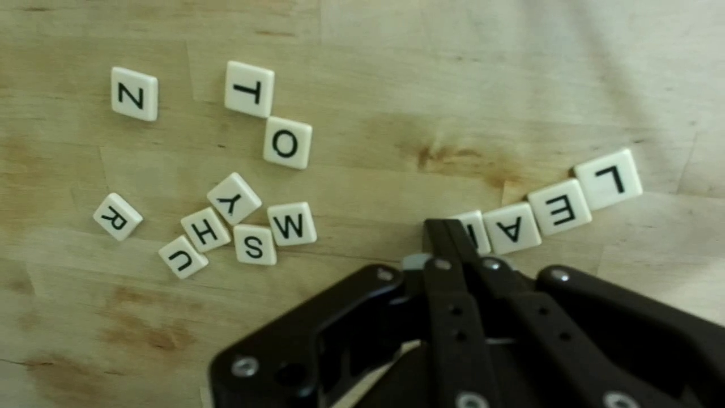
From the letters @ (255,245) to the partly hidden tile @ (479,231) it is 3.9 in.
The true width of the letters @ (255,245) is 0.8 in.
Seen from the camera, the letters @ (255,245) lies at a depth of 7.5 in.
